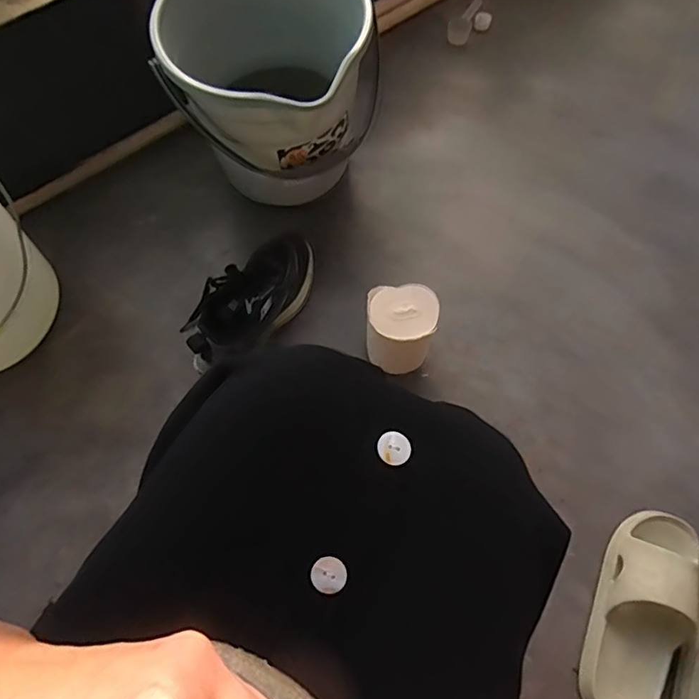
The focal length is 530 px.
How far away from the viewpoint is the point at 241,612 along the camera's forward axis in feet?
1.20

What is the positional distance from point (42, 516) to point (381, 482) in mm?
572

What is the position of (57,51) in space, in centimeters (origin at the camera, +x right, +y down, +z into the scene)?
(-43.1, -44.1, 76.0)

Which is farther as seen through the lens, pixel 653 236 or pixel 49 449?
pixel 653 236

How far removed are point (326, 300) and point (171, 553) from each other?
51.8 centimetres

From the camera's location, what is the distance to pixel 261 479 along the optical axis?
0.39 m

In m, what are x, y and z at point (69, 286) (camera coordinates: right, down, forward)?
(-0.443, -0.100, 0.823)

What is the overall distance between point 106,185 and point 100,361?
32.8cm

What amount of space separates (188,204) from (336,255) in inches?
10.83

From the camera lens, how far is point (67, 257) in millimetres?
833

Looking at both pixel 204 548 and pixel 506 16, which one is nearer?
pixel 204 548

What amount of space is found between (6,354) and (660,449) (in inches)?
37.51

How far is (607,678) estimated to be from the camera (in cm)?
64.9

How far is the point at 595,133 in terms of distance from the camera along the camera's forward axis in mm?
955

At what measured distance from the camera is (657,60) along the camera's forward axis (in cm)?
101.3

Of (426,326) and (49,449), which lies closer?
(426,326)

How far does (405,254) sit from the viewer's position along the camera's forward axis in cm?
89.8

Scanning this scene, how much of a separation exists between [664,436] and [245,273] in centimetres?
63.1

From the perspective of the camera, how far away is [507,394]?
78.6 cm

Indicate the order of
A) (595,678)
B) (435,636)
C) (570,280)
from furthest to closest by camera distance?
(570,280) > (595,678) > (435,636)

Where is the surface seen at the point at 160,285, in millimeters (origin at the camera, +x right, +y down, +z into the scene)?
(-303, -102, 835)

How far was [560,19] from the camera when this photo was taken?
106.8 cm

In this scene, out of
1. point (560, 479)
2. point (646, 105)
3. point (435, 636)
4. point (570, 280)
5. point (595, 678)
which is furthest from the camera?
point (646, 105)
